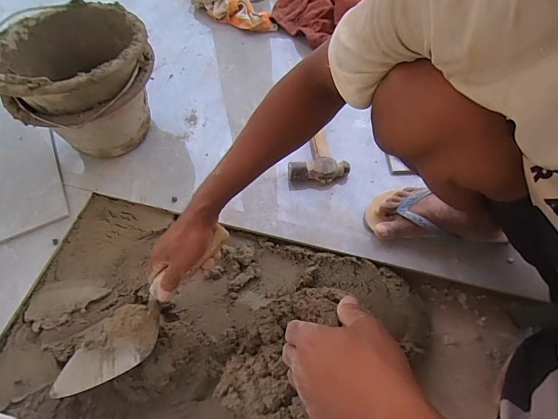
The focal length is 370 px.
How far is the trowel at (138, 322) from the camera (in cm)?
50.8
